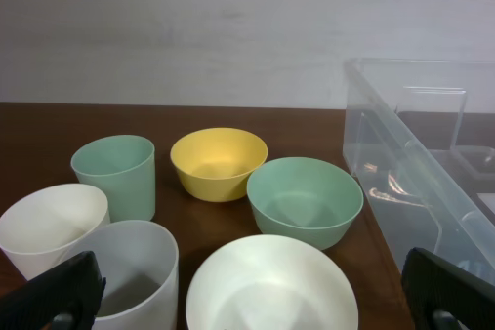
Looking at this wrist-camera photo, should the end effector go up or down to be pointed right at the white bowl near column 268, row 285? Down
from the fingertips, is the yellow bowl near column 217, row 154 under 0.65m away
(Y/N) Y
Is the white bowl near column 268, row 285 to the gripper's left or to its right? Right
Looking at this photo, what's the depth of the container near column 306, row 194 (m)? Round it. 0.39m
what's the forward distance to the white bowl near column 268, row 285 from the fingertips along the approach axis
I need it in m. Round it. 0.13m
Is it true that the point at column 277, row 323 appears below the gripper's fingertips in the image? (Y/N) Y
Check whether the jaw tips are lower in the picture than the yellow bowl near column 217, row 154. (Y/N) Y
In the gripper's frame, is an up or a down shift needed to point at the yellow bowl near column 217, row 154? Down
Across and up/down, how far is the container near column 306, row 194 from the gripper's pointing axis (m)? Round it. Right: 0.06m / down: 0.14m
